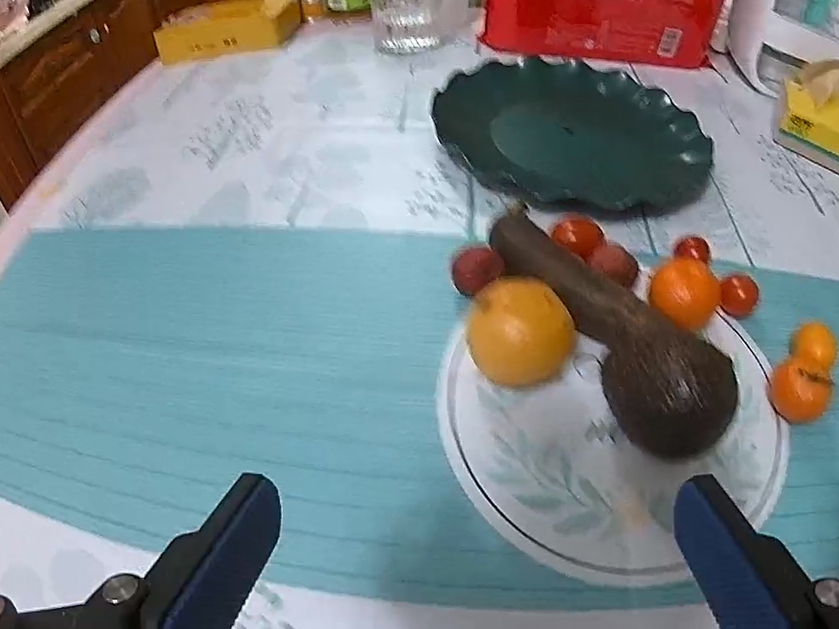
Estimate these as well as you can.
[request] If the yellow-orange citrus were spun around to face directly away from the dark avocado, which side of the picture would it be facing, left or right?
[reply] left
[request] Tapping the white leaf-printed circle on its left edge sends it which way, away from the centre or toward the centre of the image?
[reply] away from the centre
[request] With y pointing up, when moving the mouse from the white leaf-printed circle to the dark avocado, is the vertical offset negative or positive?
[reply] positive
[request] If image x increased to the left instead, would the x of the yellow-orange citrus minus the x of the dark avocado be negative or positive?
[reply] positive
